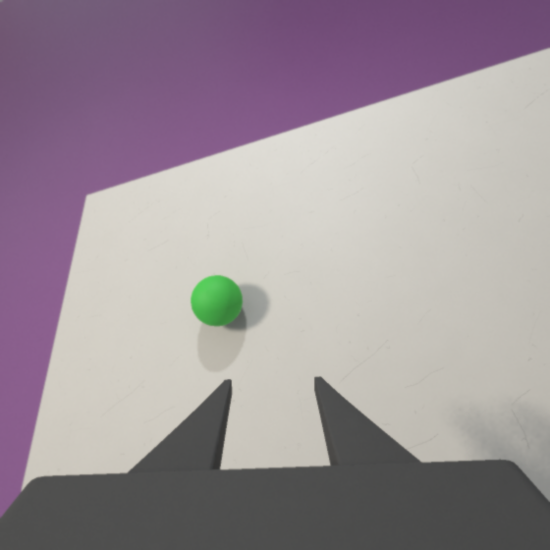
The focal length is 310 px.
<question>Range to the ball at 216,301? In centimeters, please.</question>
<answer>about 31.6 centimeters</answer>
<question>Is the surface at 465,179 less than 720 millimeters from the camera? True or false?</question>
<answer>true</answer>
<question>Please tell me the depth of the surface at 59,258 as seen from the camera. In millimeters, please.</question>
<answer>about 1417 millimeters</answer>
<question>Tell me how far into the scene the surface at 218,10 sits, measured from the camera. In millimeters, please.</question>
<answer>about 1980 millimeters</answer>
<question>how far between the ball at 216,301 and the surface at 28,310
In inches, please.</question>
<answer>about 56.2 inches</answer>
